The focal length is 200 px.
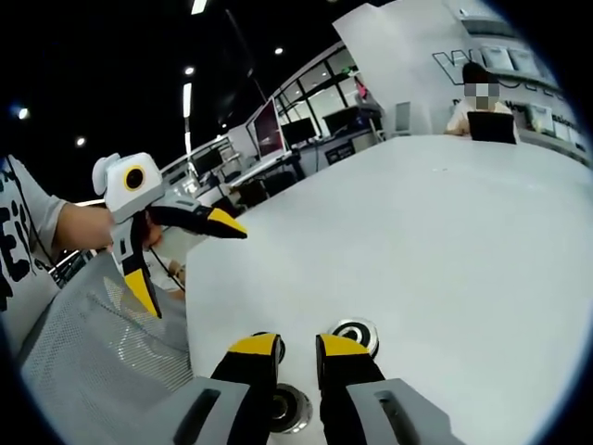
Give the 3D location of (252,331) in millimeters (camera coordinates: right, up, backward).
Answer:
(-51, -106, -194)

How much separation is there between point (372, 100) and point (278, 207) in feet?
7.211

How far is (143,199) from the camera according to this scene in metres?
0.173

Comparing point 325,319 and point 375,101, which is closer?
point 325,319

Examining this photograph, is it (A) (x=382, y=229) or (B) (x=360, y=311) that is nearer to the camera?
(B) (x=360, y=311)

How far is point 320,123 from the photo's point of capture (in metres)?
3.591

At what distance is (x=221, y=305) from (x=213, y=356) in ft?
0.286

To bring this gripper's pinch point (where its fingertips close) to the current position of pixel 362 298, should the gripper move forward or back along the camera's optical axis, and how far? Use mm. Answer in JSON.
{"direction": "forward", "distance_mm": 55}

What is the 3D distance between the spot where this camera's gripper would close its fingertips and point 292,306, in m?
0.085

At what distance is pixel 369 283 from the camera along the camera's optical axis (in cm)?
19.4

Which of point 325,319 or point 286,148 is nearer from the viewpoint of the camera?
point 325,319

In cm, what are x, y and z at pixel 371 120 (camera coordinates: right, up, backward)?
(88.2, 140.4, -195.6)

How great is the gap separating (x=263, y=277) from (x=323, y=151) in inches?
77.28

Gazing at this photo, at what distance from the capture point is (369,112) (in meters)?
1.896

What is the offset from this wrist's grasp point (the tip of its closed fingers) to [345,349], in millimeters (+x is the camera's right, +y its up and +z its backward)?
(19, 6, 44)

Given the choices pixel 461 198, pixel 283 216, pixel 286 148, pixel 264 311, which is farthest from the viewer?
pixel 286 148

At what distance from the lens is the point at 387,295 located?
170 millimetres

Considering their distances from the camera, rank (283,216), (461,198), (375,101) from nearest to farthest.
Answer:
1. (461,198)
2. (283,216)
3. (375,101)

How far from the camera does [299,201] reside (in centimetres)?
51.2

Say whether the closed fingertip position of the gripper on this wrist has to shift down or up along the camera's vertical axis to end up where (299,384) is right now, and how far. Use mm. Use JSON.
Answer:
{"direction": "down", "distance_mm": 58}

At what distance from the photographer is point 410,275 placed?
0.578 feet

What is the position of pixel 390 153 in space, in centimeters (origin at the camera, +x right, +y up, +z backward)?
(34.7, 31.0, -63.2)

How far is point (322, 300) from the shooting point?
0.199 metres

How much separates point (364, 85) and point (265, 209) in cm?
229.0

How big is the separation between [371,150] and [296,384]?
2.916 ft

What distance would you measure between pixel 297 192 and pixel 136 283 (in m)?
0.526

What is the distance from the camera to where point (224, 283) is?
302 mm
